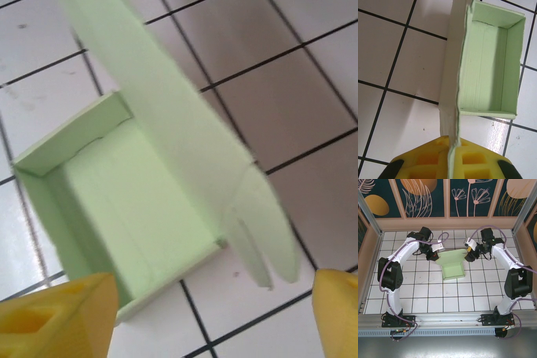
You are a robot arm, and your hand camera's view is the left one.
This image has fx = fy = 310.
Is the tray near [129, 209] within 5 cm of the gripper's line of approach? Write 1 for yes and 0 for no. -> 0
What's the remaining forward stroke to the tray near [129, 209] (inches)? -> 6.1
